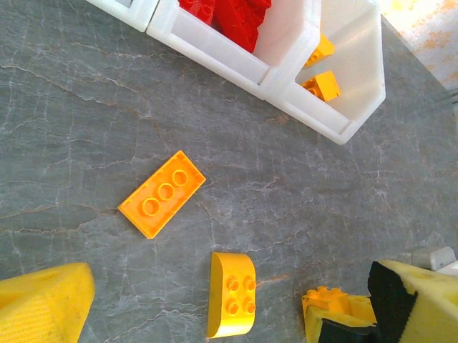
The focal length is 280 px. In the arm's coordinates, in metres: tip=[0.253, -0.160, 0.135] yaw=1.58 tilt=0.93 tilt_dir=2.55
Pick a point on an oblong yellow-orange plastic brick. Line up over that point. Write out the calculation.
Oblong yellow-orange plastic brick: pixel (162, 194)
Going straight down, the gripper lands at: (120, 264)
Error right in the picture ≈ 0.022 m
Error up in the picture ≈ 0.050 m
Picture right, in the arm's axes = (cos(yaw), sin(yaw)) = (cos(1.58), sin(1.58)) = (-0.009, 1.000)
Picture up, in the arm's axes = (-sin(yaw), cos(yaw)) = (-1.000, -0.009)
Move = error right × picture right + error up × picture up = 0.022 × (-0.009, 1.000) + 0.050 × (-1.000, -0.009) = (-0.050, 0.022) m
Goal = tip + move = (0.253, -0.160) + (-0.050, 0.022) = (0.203, -0.138) m
Length of the move = √((-0.050)² + 0.022²) = 0.055 m
Lined up before moving (within 0.02 m)? 0.055 ≥ 0.02, so no
